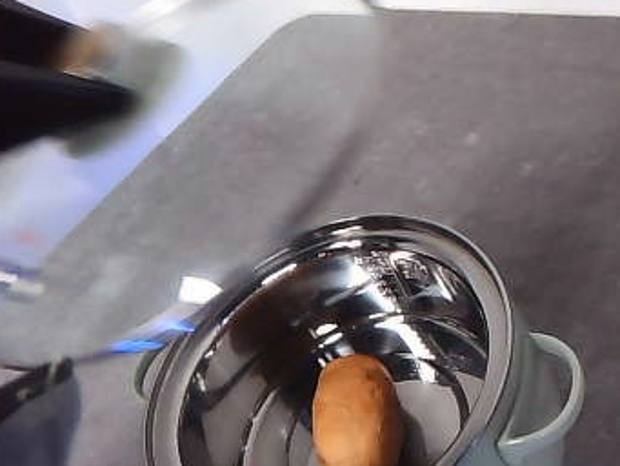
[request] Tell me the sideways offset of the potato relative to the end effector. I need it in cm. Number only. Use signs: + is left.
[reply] 0.6
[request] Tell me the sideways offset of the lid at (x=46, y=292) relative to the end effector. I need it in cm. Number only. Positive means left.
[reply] 14.8
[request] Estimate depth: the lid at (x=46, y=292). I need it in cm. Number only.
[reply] 38.0
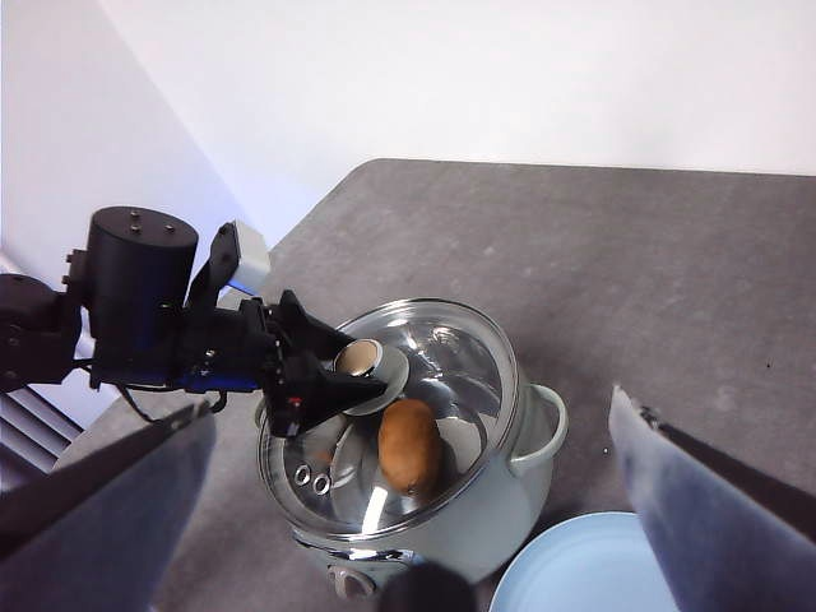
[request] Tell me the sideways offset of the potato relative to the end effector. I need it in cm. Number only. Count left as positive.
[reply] 0.6
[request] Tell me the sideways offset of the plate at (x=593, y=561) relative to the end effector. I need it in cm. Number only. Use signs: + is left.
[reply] -14.3
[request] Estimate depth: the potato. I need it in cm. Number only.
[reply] 48.8
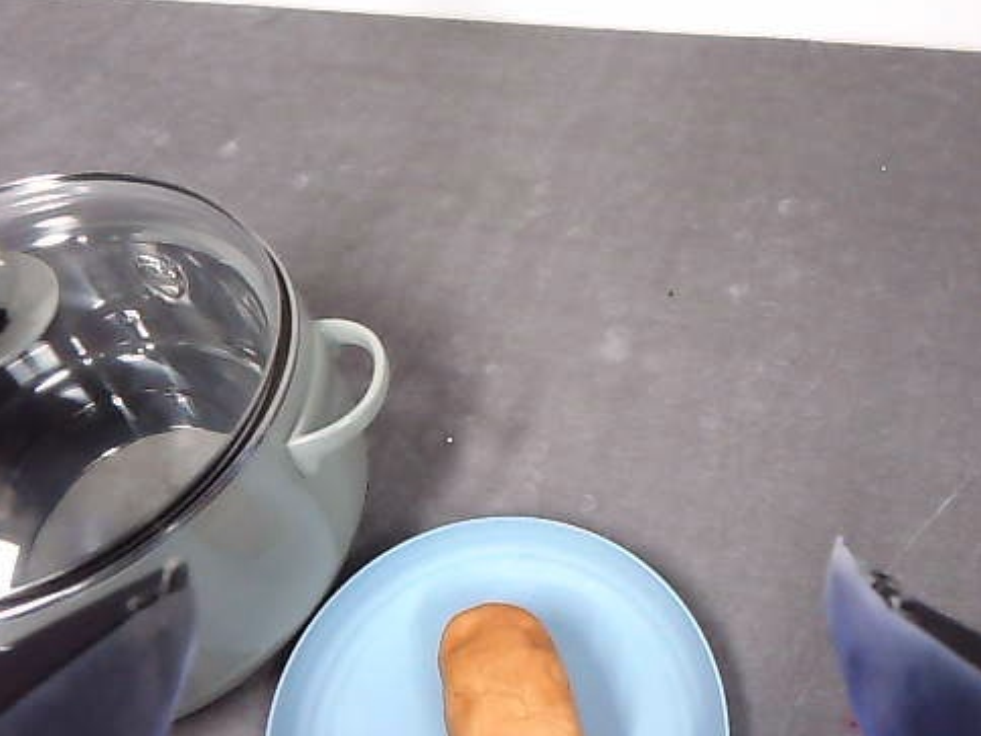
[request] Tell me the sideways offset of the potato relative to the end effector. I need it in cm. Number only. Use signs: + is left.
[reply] 0.3
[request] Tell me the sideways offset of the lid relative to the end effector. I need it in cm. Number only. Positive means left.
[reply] 25.7
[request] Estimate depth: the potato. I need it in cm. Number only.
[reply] 36.8
